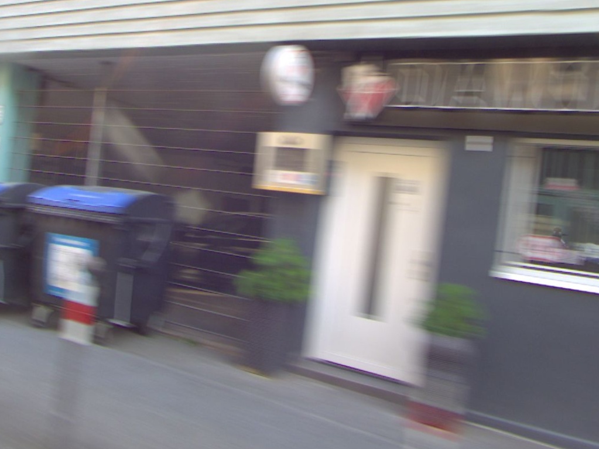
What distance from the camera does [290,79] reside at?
5024 millimetres

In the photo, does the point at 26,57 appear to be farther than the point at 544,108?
Yes

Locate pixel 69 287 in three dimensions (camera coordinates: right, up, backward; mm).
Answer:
(-2217, -584, -5420)

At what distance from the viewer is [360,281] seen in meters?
5.45

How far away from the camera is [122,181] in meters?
20.6

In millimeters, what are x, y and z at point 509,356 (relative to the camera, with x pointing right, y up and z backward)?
(1615, -986, -4622)

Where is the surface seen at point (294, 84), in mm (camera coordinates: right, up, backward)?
(-53, 1181, -5038)

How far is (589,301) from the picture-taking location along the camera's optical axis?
4.42 meters

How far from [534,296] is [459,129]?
1.39 metres

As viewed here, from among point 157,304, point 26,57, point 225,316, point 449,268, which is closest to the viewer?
point 449,268

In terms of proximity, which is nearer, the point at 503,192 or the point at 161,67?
the point at 503,192

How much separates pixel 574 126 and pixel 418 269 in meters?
1.62

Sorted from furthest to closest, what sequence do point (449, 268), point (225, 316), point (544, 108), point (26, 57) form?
point (225, 316)
point (26, 57)
point (449, 268)
point (544, 108)

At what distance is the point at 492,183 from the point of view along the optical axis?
4725 millimetres

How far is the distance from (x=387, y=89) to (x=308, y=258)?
1.61m

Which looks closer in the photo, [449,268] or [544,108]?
[544,108]

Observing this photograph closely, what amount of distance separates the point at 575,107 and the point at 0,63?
6465mm

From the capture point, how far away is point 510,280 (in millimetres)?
4762

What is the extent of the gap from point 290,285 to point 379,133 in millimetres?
1512

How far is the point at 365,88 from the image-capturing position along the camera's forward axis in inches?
202

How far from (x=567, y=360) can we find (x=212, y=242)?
3.35 metres

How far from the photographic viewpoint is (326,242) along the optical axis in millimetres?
5596

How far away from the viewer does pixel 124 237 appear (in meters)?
5.24
